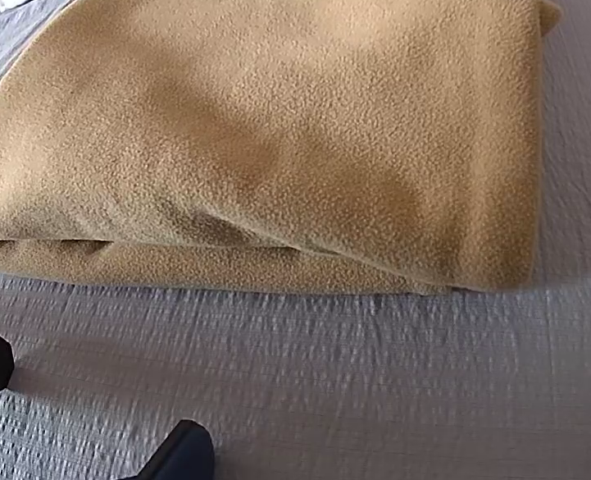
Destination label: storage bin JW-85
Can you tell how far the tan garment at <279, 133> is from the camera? approx. 5.0 in
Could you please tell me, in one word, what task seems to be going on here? Folding
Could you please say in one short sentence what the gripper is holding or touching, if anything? The gripper does not appear to be holding anything.
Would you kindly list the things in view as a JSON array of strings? ["folded tan fleece fabric", "grey textured cloth surface", "pale bluish material at the top left corner", "dark gripper fingertips"]
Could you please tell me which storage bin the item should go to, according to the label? Storage bin JW-85
